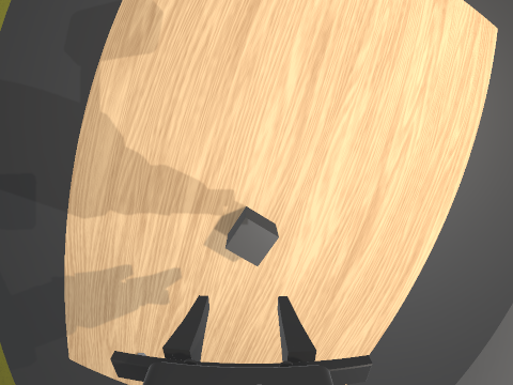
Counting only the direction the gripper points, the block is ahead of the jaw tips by 8 cm.
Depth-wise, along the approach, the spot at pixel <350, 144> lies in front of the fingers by 11 cm.
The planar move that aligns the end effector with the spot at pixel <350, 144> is 9 cm to the right and 7 cm up.
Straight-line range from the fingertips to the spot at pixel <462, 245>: 26 cm.
